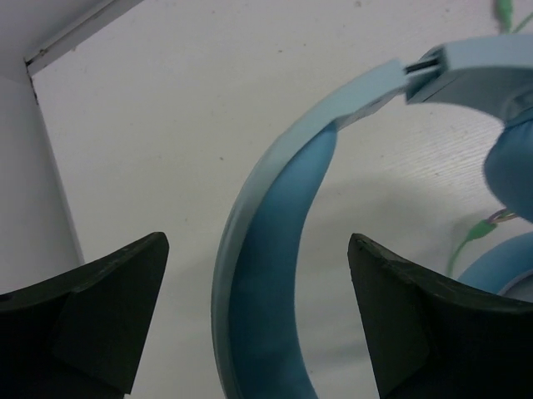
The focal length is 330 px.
The z-distance from the camera to the headband @ (266, 250) is 10 cm.
